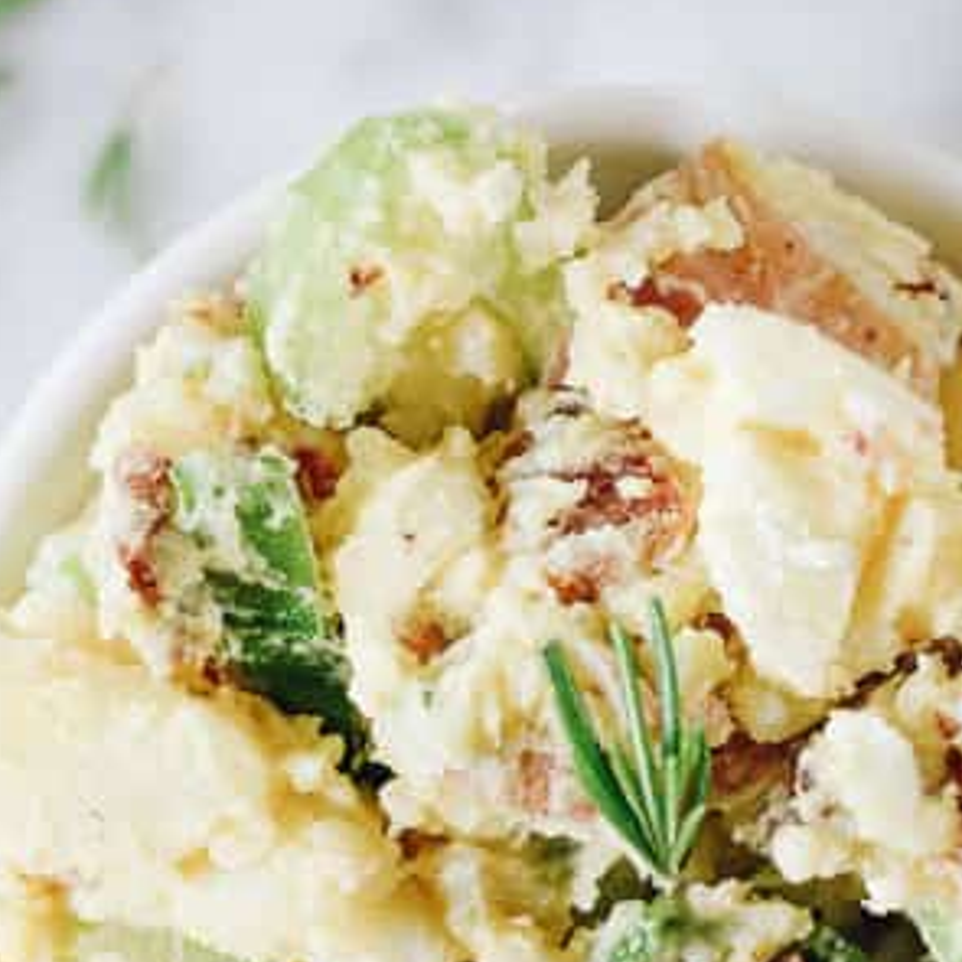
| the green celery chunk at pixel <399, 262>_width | 1.9 centimeters |
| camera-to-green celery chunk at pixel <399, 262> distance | 37.8 centimeters |
